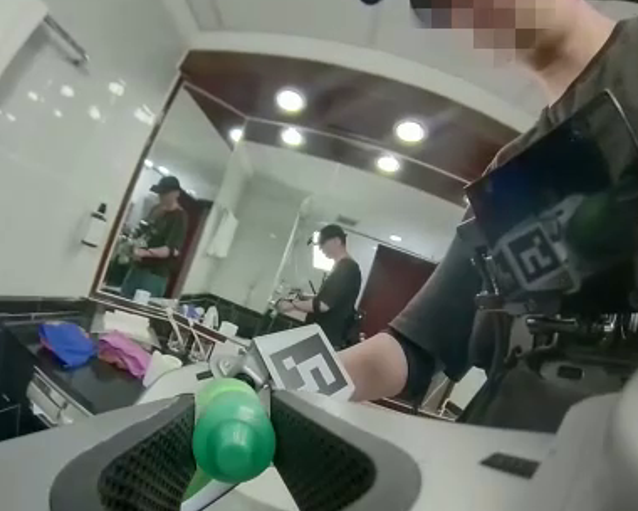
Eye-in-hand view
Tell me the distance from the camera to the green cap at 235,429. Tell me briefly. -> About 77mm.
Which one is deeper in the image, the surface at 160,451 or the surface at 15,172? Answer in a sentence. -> My answer is the surface at 15,172.
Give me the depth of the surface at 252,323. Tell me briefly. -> Close to 2351mm.
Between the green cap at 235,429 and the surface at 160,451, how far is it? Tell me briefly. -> approx 28mm
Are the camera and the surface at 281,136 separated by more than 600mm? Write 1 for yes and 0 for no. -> 1
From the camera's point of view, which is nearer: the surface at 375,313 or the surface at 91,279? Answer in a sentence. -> The closer one is the surface at 91,279.
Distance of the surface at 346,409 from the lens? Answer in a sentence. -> The depth is 82mm.
